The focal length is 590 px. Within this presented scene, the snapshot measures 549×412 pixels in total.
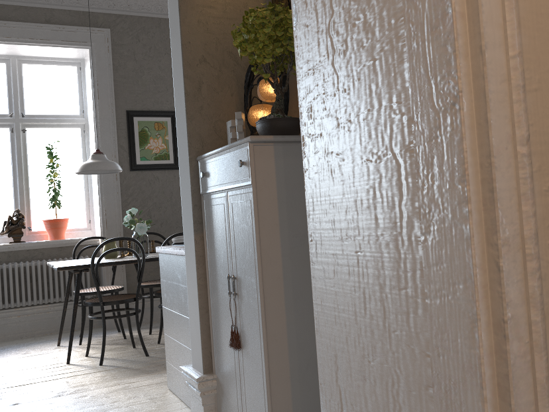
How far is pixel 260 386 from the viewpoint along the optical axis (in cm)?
222

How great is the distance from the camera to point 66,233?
6051 millimetres

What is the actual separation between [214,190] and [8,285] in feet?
13.0

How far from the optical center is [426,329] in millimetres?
686

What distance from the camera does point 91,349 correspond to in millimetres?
4917

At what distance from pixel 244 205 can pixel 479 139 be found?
168cm

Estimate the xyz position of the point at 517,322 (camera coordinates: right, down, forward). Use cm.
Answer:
(25, 12, 60)

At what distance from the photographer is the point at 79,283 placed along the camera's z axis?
458 centimetres

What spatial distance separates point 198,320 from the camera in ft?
8.99

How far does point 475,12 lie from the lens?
0.61m

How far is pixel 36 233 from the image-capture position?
596 centimetres

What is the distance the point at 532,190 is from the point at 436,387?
0.82 feet

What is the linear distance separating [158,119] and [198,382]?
3.93 metres

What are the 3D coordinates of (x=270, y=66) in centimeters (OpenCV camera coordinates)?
(-2, -58, 243)

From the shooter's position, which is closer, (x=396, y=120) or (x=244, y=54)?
(x=396, y=120)

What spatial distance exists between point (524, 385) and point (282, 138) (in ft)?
5.47

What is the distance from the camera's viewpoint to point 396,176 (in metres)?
0.72

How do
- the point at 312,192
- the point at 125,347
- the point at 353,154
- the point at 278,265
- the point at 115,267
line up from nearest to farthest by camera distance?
the point at 353,154 < the point at 312,192 < the point at 278,265 < the point at 125,347 < the point at 115,267

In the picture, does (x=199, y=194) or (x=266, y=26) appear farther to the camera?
(x=199, y=194)

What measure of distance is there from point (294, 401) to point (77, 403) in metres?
1.76

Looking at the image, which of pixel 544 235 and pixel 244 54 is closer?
pixel 544 235

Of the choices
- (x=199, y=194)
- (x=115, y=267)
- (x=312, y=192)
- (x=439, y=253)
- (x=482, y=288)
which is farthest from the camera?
(x=115, y=267)

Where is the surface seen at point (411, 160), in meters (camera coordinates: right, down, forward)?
(0.16, -0.05, 0.69)
